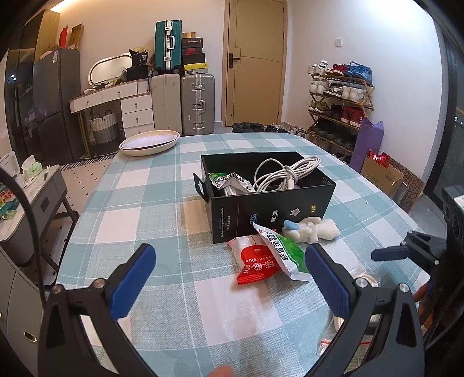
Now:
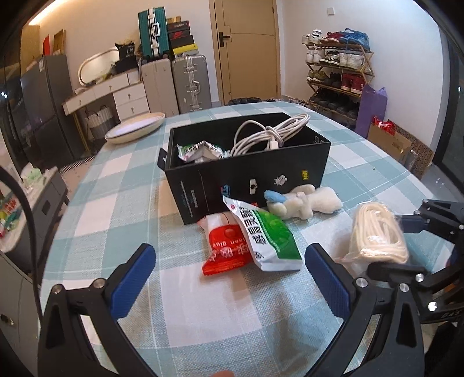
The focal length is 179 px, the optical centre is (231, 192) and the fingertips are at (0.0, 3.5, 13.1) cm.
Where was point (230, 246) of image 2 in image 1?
[260, 262]
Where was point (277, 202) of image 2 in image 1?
[293, 230]
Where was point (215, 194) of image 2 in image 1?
[243, 220]
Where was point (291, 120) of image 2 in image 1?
[304, 161]
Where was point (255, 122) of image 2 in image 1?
[276, 161]
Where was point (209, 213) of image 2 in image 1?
[238, 234]
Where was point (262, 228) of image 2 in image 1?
[284, 248]
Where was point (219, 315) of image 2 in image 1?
[248, 316]
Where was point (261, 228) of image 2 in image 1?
[283, 249]
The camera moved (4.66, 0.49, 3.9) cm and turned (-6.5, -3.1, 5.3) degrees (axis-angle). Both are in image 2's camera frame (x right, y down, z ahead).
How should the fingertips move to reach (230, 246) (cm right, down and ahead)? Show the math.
Match in image 1: (260, 262)
Lens distortion: small
With the camera's turn undone = (260, 262) rotated by (6.5, 3.1, -5.3) degrees = (274, 237)
Disparity in x = 274 − 230 = 44 px
Pixels from centre = 274 − 231 = 43 px
Depth = (focal length × move right − pixels from centre × move ahead) / disparity = (179 × 4.66 − 43 × 3.9) / 44 = (834.14 − 167.7) / 44 = 666.44 / 44 = 15.1 cm
Right of the camera ≈ 0.0 cm
Down from the camera ≈ 4.7 cm
Offset = (right, down, depth) − fingertips = (0.0, 4.7, 15.1) − (0.0, 3.5, 13.1) = (0.0, 1.2, 2.0) cm
Would the fingertips close on that exact spot? no
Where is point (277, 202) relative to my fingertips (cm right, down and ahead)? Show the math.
Match in image 1: (293, 230)
Lens distortion: too large to triangulate
Depth by eye ≈ 17.2 cm
Right of the camera ≈ 4.6 cm
Down from the camera ≈ 1.0 cm
Offset = (right, down, depth) − fingertips = (4.6, 1.0, 17.2) − (0.0, 3.5, 13.1) = (4.6, -2.5, 4.1) cm
Would the fingertips close on that exact spot? no
